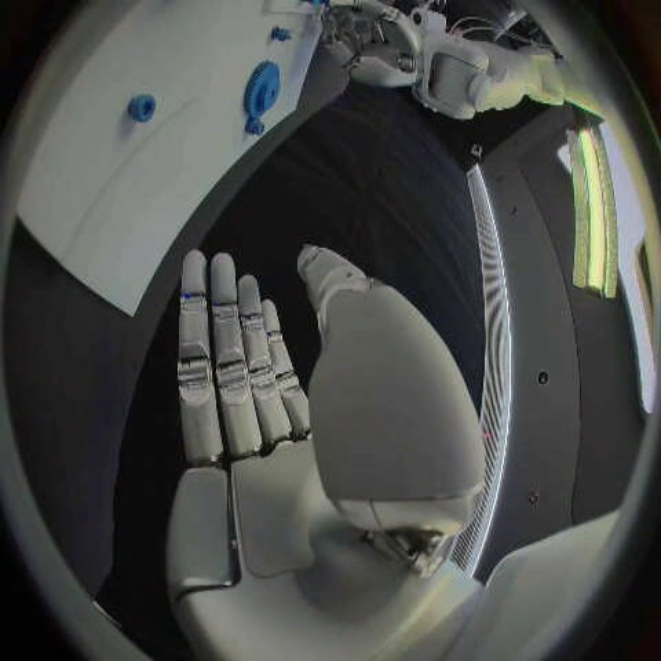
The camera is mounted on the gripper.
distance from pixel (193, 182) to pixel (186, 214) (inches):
1.2
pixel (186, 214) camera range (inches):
6.3
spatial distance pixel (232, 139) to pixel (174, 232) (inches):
4.5
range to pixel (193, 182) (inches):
5.8
